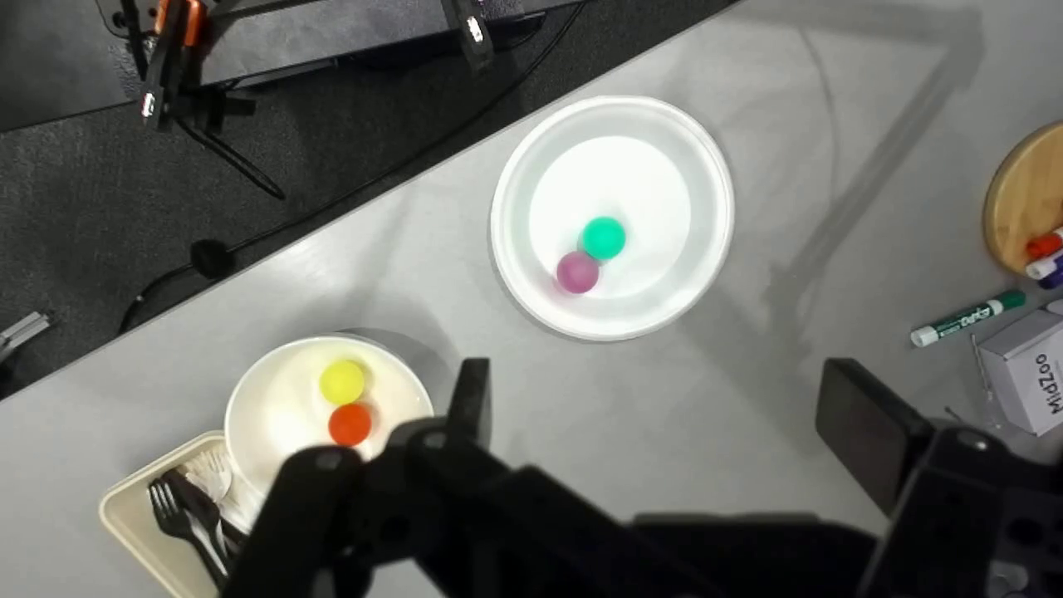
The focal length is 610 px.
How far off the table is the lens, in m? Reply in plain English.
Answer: The lens's height over the table is 0.565 metres.
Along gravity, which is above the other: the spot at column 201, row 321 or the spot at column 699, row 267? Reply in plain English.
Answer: Of the spot at column 201, row 321 and the spot at column 699, row 267, the spot at column 699, row 267 is higher.
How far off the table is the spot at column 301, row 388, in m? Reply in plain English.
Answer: The spot at column 301, row 388 is 0.018 metres above the table.
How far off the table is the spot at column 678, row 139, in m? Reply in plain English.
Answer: Measured up from the table, the spot at column 678, row 139 is at 0.020 metres.
